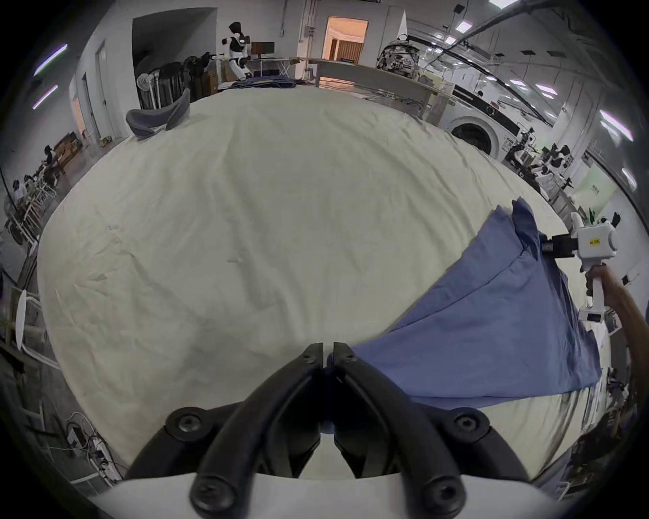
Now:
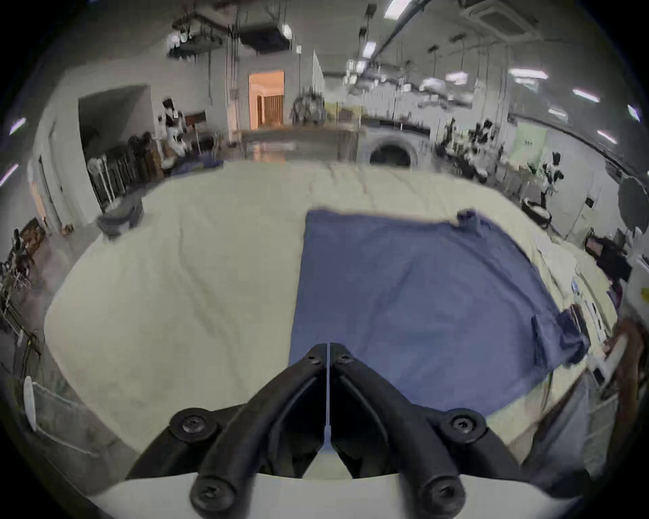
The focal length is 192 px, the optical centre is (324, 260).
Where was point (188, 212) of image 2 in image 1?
[244, 119]
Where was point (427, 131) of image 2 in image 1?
[515, 127]
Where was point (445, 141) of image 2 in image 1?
[518, 147]
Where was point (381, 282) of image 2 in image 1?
[487, 285]
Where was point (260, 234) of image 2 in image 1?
[345, 164]
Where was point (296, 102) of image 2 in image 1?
[386, 49]
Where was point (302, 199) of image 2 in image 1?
[396, 143]
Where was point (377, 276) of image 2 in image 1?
[484, 274]
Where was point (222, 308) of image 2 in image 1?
[275, 260]
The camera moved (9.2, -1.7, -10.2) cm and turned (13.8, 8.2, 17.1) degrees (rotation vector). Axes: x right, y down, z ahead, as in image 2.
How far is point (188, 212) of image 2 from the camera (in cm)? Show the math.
Same point in image 1: (244, 119)
Lens distortion: too large to triangulate
Depth ≈ 43.1 cm
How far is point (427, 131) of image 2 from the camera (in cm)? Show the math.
Same point in image 1: (515, 127)
Lens distortion: too large to triangulate
Depth ≈ 113.7 cm
